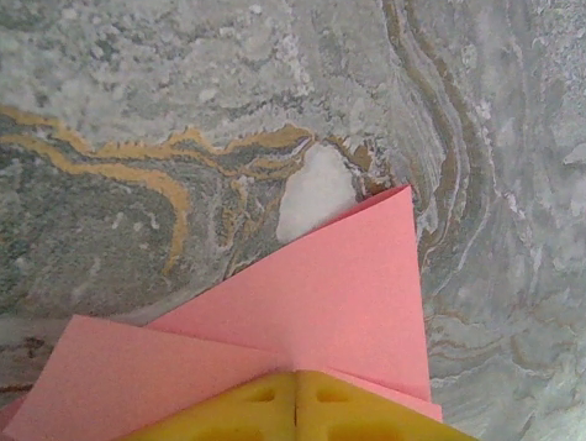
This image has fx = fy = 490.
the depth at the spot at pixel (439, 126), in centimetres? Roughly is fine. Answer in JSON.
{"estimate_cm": 11}
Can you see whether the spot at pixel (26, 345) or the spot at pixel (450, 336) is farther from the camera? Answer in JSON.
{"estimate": "spot at pixel (450, 336)"}
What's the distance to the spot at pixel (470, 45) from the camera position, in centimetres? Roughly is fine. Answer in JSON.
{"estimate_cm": 11}
